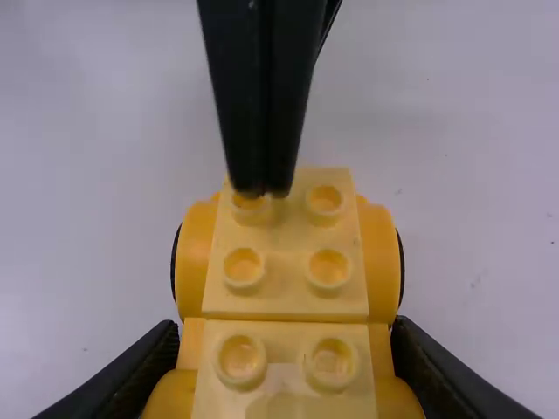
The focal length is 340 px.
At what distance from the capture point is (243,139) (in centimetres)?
5.3

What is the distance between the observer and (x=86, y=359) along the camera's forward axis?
0.102 metres

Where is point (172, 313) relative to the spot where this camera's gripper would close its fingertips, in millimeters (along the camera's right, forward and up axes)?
(-35, 15, 3)

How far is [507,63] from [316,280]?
18.1cm

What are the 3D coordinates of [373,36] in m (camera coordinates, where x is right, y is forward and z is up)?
(0.053, 0.194, 0.101)

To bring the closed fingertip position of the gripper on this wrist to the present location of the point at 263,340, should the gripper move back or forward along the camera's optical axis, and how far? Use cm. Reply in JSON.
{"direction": "back", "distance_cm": 2.9}

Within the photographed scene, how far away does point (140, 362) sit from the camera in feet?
0.232

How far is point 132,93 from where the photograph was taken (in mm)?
170

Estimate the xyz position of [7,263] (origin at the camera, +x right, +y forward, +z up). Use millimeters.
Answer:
(-97, 121, -18)

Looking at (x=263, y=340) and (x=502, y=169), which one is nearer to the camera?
(x=263, y=340)

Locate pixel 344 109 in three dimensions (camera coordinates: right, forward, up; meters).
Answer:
(0.030, 0.160, 0.049)

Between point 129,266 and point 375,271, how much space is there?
0.084m

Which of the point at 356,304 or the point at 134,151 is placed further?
the point at 134,151

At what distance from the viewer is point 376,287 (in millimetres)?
82

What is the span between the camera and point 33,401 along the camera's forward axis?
97mm

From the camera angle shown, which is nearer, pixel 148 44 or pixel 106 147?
pixel 106 147

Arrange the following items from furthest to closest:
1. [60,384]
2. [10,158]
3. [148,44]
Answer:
[148,44]
[10,158]
[60,384]

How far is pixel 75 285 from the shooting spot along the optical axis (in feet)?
0.379

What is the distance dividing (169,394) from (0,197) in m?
0.120

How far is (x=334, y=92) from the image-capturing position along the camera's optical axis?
0.167m

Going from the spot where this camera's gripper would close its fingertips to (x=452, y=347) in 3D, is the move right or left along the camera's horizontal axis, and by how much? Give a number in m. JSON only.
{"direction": "right", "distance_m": 0.051}

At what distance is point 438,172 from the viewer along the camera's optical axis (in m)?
0.138

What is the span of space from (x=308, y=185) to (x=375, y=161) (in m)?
0.072

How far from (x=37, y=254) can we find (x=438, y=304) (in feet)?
0.459

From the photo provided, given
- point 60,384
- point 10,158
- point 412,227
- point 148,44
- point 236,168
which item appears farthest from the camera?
point 148,44

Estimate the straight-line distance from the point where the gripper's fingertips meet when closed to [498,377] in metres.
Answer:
0.063

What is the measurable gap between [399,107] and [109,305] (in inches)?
5.74
